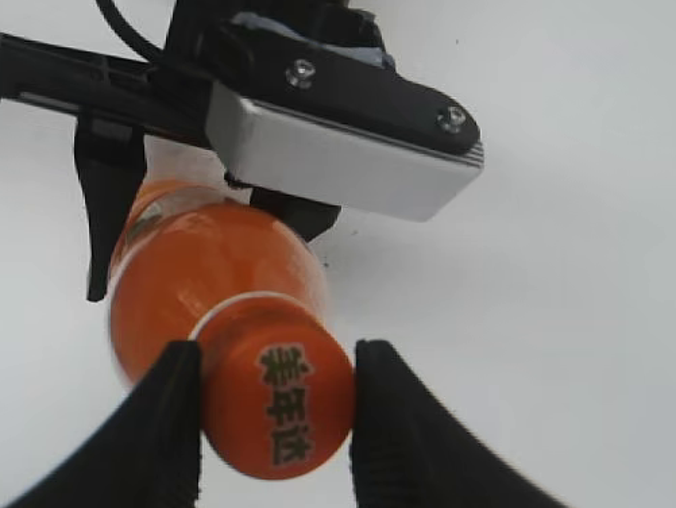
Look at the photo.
> Project the fingertip-to-orange bottle vector onto the approach axis: how long is it?
1) 37 mm 2) 65 mm 3) 12 mm 4) 21 mm
2)
> Looking at the image, is the orange bottle situated on the gripper's left or right?
1) right 2) left
2)
> how far to the orange cap at x=278, y=381 from the fingertips
Roughly is fine.
3 mm
